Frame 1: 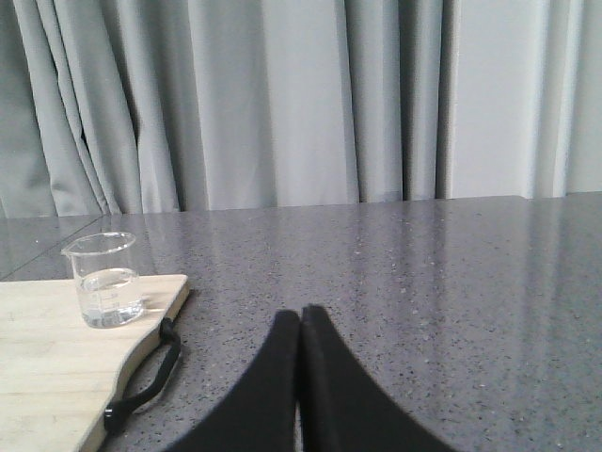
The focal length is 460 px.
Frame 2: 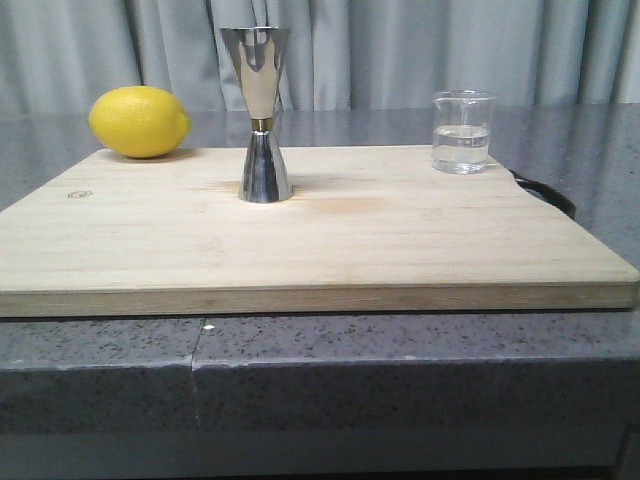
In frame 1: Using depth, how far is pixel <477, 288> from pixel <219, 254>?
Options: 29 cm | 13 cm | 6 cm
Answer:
29 cm
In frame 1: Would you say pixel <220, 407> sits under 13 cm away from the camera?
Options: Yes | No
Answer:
Yes
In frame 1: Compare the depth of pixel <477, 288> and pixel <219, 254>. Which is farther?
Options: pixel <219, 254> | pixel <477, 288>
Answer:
pixel <219, 254>
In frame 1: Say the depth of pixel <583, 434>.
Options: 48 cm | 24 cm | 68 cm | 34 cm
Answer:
24 cm
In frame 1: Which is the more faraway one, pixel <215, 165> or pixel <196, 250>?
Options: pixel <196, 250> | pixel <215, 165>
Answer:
pixel <215, 165>
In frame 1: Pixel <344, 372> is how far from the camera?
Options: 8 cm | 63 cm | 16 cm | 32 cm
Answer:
8 cm
